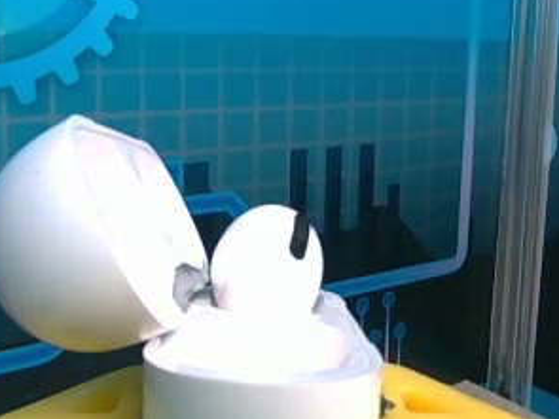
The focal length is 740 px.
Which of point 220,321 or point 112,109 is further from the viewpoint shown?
point 112,109

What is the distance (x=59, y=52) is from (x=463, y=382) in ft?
1.999

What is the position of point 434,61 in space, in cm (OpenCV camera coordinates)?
(16.4, -15.7, 78.0)

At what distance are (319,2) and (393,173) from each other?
0.199m

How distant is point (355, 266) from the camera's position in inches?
30.20

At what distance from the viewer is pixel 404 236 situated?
802 millimetres

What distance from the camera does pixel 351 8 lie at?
0.704 m

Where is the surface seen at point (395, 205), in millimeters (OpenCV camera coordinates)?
(121, -5, 786)

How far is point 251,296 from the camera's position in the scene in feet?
0.265

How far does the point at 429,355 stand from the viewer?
85.9 centimetres

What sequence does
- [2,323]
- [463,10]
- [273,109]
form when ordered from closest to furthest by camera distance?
[2,323]
[273,109]
[463,10]

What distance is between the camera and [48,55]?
544mm

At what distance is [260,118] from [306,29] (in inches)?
3.75

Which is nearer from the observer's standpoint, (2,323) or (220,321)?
(220,321)

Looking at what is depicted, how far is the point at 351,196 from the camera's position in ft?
2.454

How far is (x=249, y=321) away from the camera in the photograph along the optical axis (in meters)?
0.075

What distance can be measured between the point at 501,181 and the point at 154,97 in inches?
18.00

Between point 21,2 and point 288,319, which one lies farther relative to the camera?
point 21,2

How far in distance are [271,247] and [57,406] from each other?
0.030m

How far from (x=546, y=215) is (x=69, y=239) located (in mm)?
871

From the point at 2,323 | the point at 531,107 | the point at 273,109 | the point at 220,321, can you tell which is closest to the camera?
the point at 220,321

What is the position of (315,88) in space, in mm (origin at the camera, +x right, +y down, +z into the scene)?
(34, -116, 696)

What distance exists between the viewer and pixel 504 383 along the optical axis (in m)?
0.913
